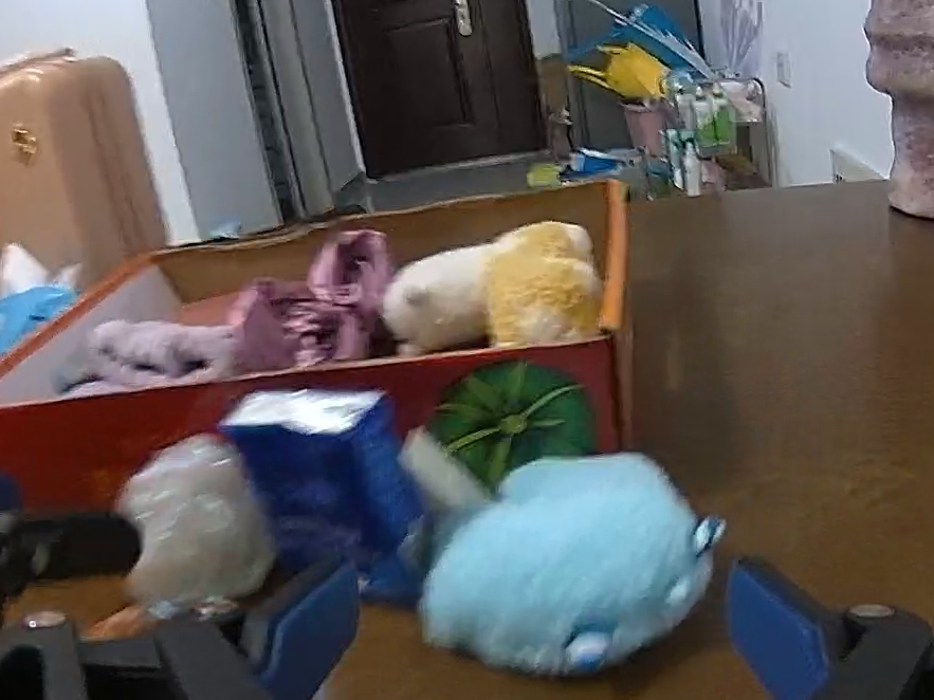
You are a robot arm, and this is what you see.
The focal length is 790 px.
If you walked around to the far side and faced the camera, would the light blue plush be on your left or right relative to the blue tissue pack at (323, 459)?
Left

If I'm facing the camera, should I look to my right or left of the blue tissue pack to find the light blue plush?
Left

